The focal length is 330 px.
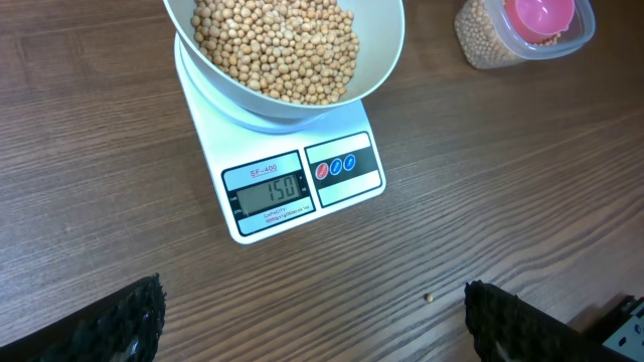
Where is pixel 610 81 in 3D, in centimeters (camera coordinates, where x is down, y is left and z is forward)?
(-15.9, -45.4, 51.2)

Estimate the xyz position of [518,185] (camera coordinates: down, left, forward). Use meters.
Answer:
(0.004, -0.239, 0.398)

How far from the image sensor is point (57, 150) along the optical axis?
0.775 ft

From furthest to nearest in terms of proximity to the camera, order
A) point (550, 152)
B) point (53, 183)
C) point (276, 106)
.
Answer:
point (550, 152) > point (53, 183) > point (276, 106)

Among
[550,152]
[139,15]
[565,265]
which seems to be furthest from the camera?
[550,152]

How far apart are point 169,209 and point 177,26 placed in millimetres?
139

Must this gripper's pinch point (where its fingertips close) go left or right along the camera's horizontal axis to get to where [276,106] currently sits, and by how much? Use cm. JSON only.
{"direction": "left", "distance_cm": 2.8}

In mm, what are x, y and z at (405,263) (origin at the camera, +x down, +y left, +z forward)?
(81, -80, 322)

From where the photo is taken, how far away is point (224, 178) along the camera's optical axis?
0.255 metres

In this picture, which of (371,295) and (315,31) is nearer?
(315,31)

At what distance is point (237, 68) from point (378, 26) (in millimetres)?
118

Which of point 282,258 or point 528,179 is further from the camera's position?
point 528,179

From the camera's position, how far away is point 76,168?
0.238 metres

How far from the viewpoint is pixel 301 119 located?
0.256m

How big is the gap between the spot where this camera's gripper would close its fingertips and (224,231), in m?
0.190

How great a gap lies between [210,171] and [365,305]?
0.182m

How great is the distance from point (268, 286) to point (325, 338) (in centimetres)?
6.9

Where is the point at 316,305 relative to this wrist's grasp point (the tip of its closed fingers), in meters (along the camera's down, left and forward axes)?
(0.074, 0.005, 0.188)

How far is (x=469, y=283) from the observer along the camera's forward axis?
345 mm

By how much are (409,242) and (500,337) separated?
0.250 m

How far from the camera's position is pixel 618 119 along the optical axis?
501 mm

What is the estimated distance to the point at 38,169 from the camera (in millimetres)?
230

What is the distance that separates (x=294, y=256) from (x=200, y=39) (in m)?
0.187

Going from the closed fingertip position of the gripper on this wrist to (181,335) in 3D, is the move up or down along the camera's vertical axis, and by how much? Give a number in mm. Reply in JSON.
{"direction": "down", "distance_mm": 82}

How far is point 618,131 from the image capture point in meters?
0.496

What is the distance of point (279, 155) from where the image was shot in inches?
10.76
